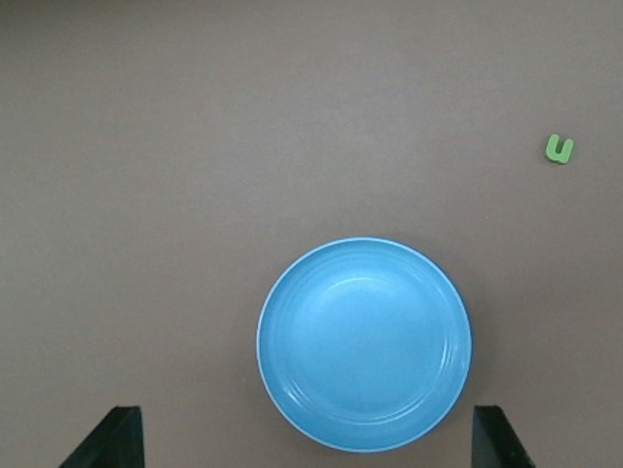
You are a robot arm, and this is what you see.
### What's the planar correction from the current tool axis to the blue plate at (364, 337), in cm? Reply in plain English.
To line the gripper up with the blue plate at (364, 337) in its own frame, it should move 2.8 cm to the right and 9.5 cm down.

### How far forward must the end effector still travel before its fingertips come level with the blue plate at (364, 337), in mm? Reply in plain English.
The along-axis distance from the fingertips to the blue plate at (364, 337) works out to 362 mm.

